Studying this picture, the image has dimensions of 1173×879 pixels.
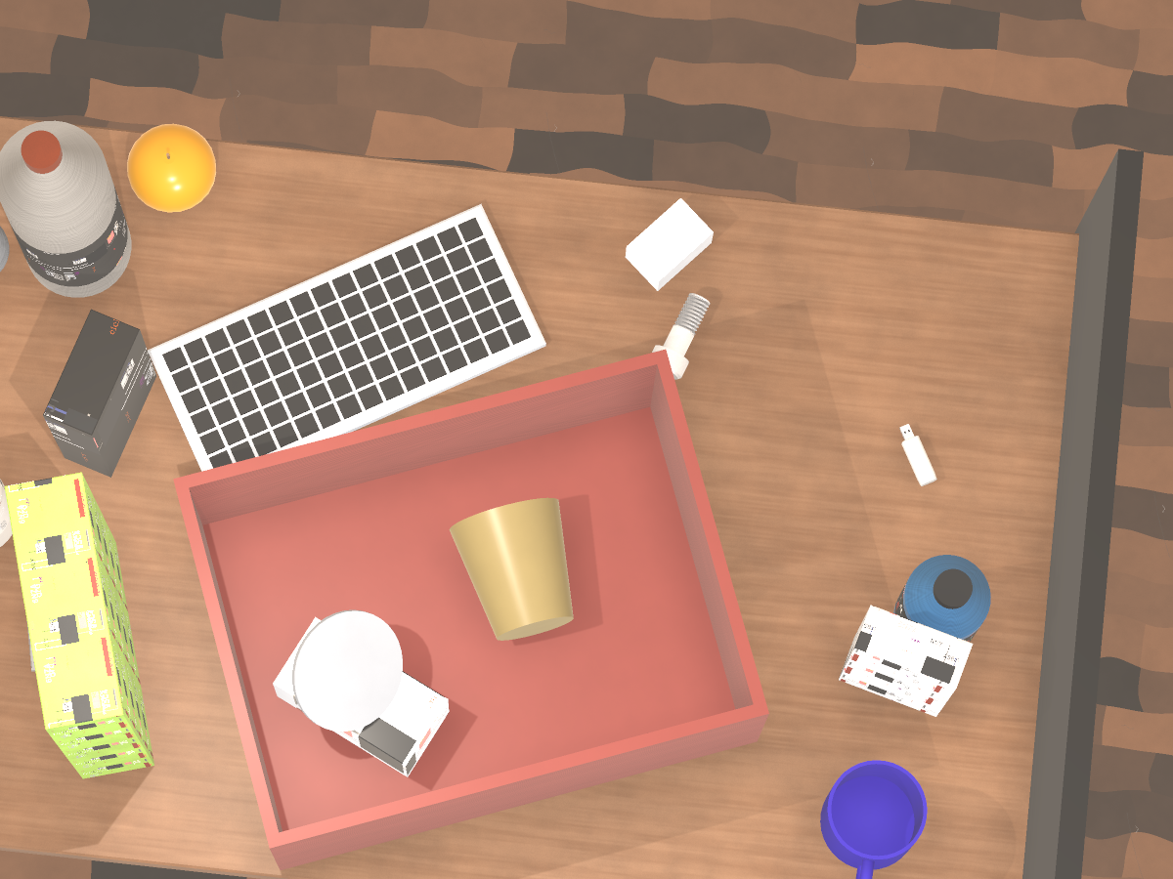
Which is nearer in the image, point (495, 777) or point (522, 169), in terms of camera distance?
point (495, 777)

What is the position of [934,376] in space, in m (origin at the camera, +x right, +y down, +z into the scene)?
(0.288, -0.052, 3.728)

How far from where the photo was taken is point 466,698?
3666 millimetres

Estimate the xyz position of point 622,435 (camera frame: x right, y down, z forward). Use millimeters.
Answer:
(29, -4, 3710)

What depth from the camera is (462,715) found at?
12.018 feet

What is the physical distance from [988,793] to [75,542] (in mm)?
793

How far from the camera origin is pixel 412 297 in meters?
3.719

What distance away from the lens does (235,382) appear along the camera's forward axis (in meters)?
3.699

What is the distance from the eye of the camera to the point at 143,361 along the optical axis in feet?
11.877

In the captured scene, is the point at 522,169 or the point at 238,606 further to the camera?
the point at 522,169

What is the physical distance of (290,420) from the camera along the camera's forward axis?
3.697 m

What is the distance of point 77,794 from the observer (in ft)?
11.967

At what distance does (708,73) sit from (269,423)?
100.6 centimetres

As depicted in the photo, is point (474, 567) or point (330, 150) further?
point (330, 150)

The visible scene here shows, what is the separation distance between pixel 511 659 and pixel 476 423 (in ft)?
0.697

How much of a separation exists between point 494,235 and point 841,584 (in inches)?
16.00

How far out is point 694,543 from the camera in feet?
11.947
